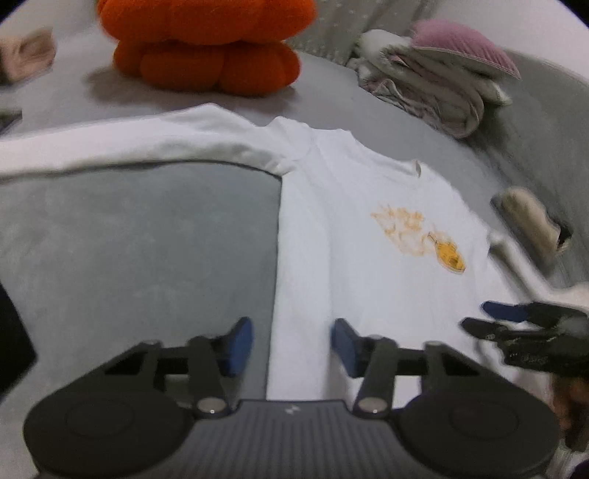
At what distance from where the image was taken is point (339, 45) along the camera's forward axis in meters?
1.63

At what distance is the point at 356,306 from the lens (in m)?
0.18

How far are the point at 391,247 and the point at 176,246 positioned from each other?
0.592ft

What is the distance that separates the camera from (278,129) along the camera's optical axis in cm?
29.9

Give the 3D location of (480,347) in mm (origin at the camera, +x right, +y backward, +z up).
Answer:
(172, -198, -82)

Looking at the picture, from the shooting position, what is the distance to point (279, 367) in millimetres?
136

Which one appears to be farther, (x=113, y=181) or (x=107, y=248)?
(x=113, y=181)

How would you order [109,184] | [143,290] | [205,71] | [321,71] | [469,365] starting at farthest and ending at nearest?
[321,71]
[205,71]
[109,184]
[143,290]
[469,365]

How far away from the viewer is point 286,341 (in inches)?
5.77

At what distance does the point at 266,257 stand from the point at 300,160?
135 mm

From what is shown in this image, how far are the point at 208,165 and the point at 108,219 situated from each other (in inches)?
4.11

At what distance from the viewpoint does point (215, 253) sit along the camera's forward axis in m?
0.17

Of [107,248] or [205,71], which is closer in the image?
[107,248]

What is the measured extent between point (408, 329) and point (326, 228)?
10.1 cm

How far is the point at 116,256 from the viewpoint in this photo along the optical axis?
0.14 meters

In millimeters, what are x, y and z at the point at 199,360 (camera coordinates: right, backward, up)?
(-30, -81, -33)

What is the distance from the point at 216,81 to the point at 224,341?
0.38 metres

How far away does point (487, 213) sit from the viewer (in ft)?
1.40

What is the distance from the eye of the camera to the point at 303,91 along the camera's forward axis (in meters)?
0.49

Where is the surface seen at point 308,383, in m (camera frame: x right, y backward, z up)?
(0.009, -0.134, -0.066)

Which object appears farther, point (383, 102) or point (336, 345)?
point (383, 102)

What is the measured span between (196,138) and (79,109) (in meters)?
0.19

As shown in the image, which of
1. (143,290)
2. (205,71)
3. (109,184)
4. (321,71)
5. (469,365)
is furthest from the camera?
(321,71)
